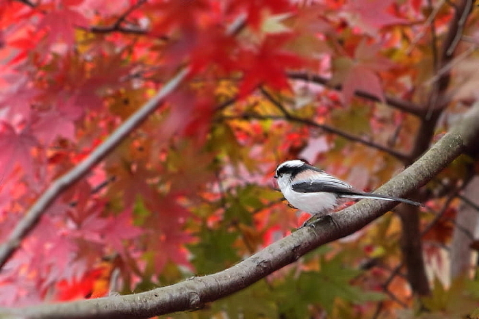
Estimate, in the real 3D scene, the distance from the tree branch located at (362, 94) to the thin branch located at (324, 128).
8.2 cm.
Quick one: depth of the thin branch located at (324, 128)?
99.8 cm.
